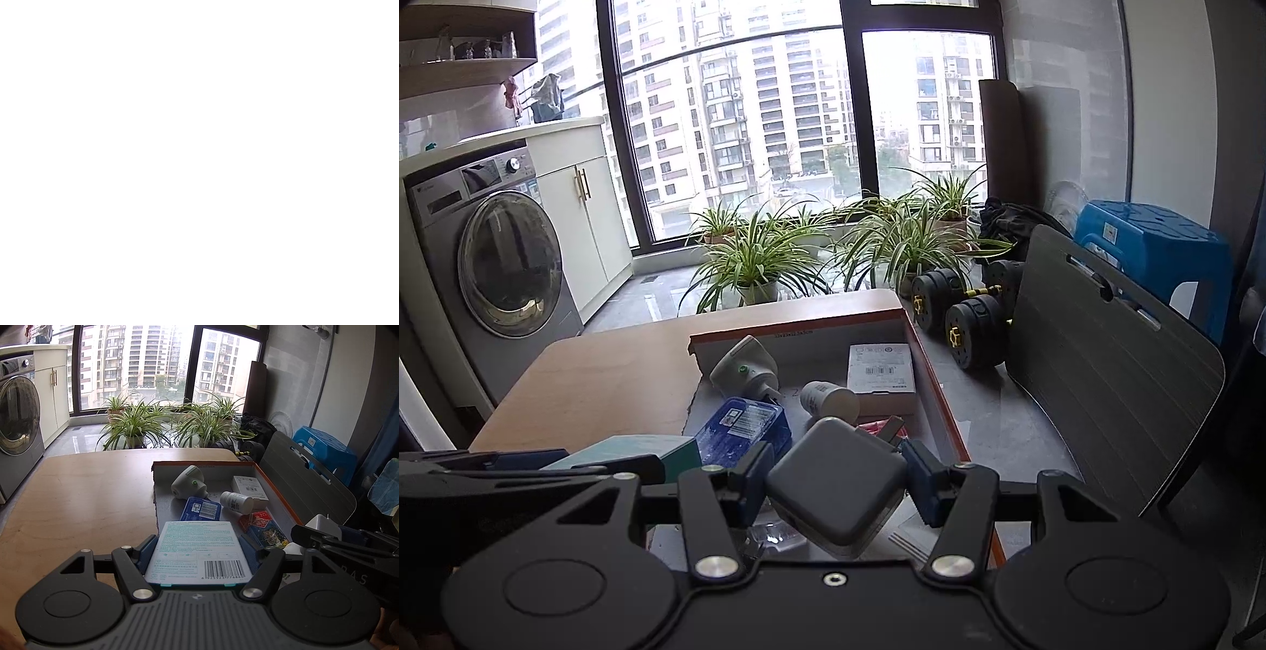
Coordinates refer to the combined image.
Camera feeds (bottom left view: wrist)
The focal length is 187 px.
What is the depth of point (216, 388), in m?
1.718
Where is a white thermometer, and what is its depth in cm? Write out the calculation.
Location: (187, 482)
Edges: (172, 483), (203, 481)
Span in the image = sqrt((203 - 172)**2 + (483 - 481)**2) = 31 px
True span ~ 5.7 cm
Distance from the camera = focal length * true span / span in the image = 187 * 5.7 / 31 = 34.4 cm
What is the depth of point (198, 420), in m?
1.173
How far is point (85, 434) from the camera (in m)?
1.419
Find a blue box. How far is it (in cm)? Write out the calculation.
Location: (201, 509)
Edges: (184, 508), (220, 515)
Span in the image = sqrt((220 - 184)**2 + (515 - 508)**2) = 37 px
True span ~ 5.8 cm
Distance from the camera = focal length * true span / span in the image = 187 * 5.8 / 37 = 29.3 cm
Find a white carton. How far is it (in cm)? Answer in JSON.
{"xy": [249, 488], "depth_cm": 36.9}
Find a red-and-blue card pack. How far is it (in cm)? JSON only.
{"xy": [264, 529], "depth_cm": 29.7}
